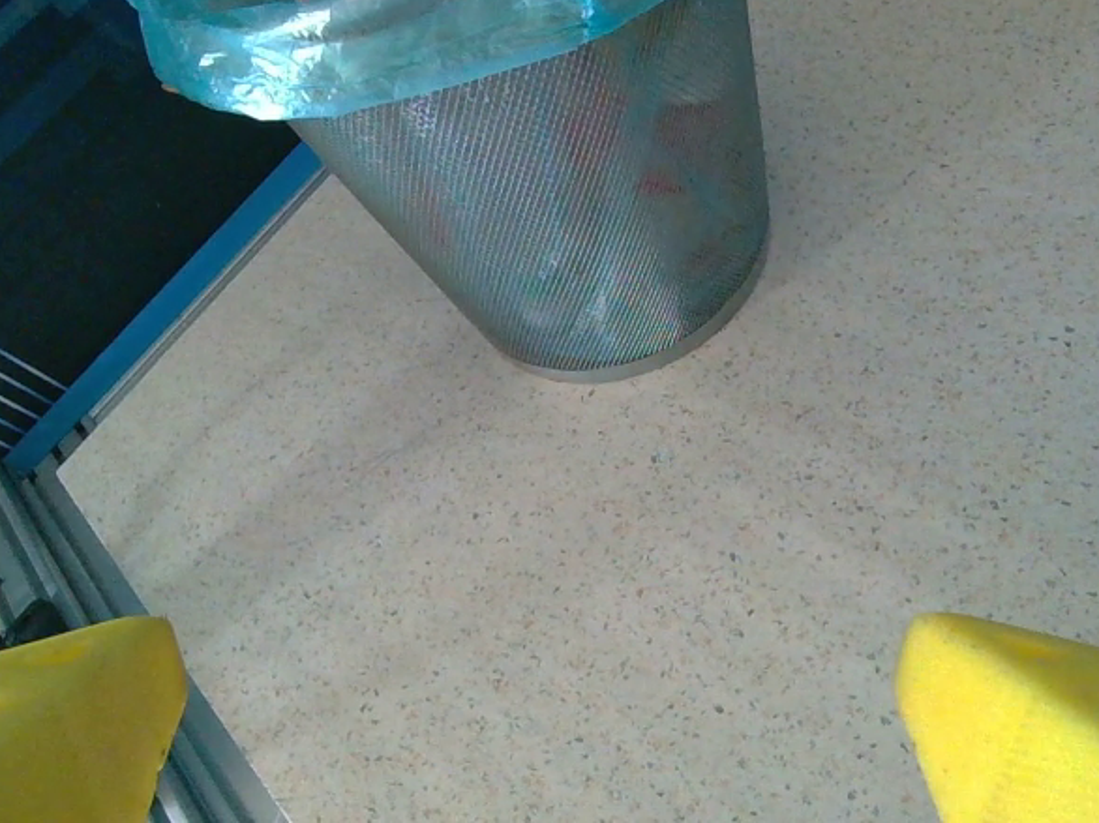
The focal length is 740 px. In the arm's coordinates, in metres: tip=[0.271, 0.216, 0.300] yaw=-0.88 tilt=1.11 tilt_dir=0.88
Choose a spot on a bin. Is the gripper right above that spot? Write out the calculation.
Bin: at (574, 190)
Going straight down, the gripper lands at: (779, 820)
Gap right in the picture ≈ -0.025 m
Gap up in the picture ≈ 0.232 m
Picture right, in the arm's axes = (cos(yaw), sin(yaw)) = (cos(-0.88), sin(-0.88)) = (0.637, -0.771)
Picture up, in the arm's axes = (-sin(yaw), cos(yaw)) = (0.771, 0.637)
Move = gap right · picture right + gap up · picture up = -0.025 · (0.637, -0.771) + 0.232 · (0.771, 0.637) = (0.163, 0.167) m
New position = tip + move = (0.271, 0.216) + (0.163, 0.167) = (0.434, 0.383) m
Distance to move = √(0.163² + 0.167²) = 0.233 m
Lined up (within 0.02 m)? 0.233 ≥ 0.02, so no
